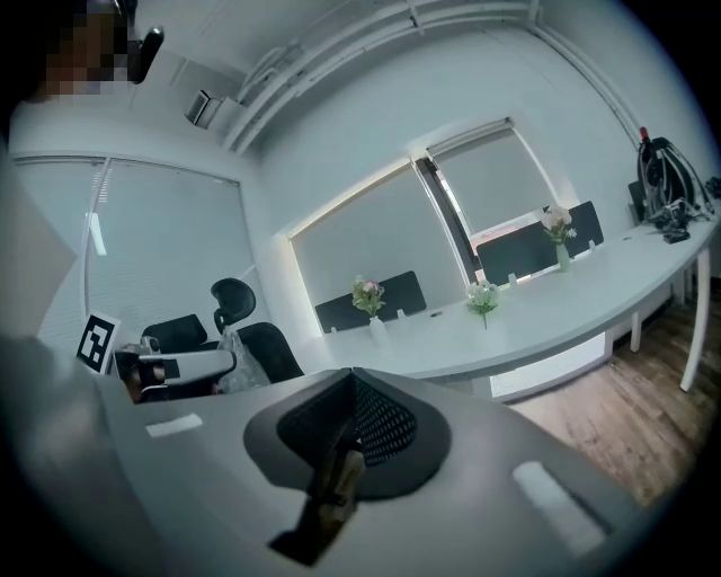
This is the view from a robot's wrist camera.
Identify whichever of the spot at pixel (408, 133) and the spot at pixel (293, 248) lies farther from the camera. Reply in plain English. I'd go with the spot at pixel (293, 248).
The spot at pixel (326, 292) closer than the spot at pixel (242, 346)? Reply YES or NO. NO.
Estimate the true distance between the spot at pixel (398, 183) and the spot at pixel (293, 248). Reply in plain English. Roughly 1.093 m.
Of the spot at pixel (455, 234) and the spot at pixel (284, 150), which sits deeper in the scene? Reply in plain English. The spot at pixel (284, 150) is the farther one.
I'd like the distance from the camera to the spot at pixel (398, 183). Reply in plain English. The spot at pixel (398, 183) sits about 1.072 m away.
